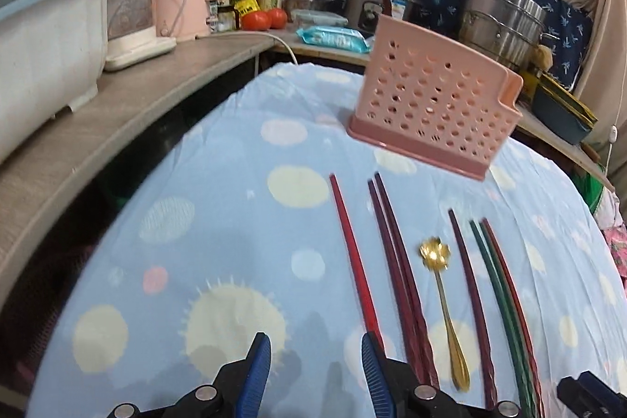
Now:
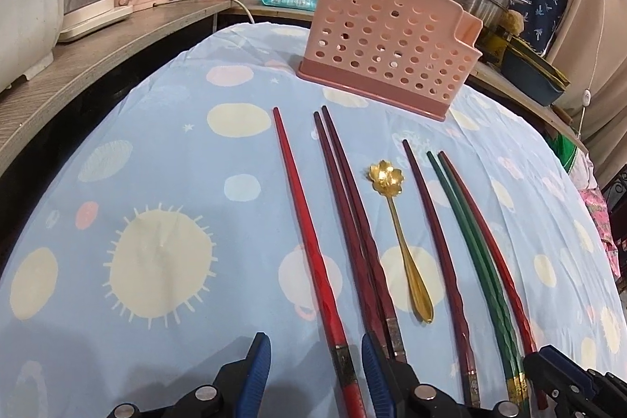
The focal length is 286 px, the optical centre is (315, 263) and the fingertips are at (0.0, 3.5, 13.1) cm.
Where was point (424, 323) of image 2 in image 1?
[461, 391]
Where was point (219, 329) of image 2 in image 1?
[293, 400]
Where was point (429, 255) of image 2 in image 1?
[469, 328]
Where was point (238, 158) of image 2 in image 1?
[301, 230]
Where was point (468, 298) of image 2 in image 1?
[499, 366]
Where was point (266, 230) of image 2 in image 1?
[332, 308]
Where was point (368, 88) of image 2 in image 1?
[416, 149]
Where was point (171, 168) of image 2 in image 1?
[238, 238]
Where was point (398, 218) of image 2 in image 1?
[444, 294]
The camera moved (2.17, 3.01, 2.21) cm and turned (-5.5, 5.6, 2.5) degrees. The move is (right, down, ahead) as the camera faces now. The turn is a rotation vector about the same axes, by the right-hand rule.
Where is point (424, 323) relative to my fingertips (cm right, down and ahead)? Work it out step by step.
In image 1: (461, 391)
Lens distortion: too large to triangulate
Depth ≈ 15.1 cm
Right of the camera ≈ 6.2 cm
Down from the camera ≈ 3.4 cm
Offset = (right, down, depth) - fingertips = (6.2, 3.4, 15.1) - (0.0, 3.5, 13.1) = (6.2, -0.1, 2.0) cm
Between the fingers? no
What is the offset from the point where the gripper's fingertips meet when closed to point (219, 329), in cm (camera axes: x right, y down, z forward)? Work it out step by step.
In image 1: (293, 400)
Lens distortion: too large to triangulate
Depth ≈ 12.6 cm
Right of the camera ≈ -4.5 cm
Down from the camera ≈ 3.1 cm
Offset = (right, down, depth) - fingertips = (-4.5, 3.1, 12.6) - (0.0, 3.5, 13.1) = (-4.5, -0.4, -0.5) cm
Between the fingers? maybe
